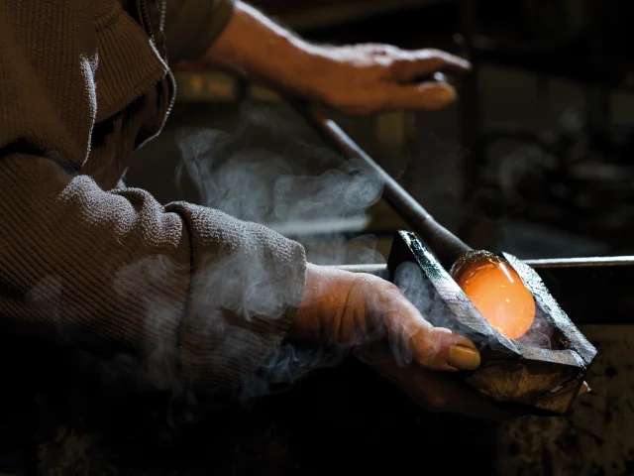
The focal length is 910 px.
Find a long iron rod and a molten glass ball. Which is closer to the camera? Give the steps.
Long iron rod: at (389, 188), depth: about 87.3 cm
Molten glass ball: at (495, 292), depth: about 62.3 cm
Comparison: 62.3 < 87.3
Answer: molten glass ball
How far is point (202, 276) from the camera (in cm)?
57.8
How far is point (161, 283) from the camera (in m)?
0.57
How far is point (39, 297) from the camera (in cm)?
55.9
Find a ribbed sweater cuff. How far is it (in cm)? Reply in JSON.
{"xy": [235, 296], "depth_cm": 58.2}
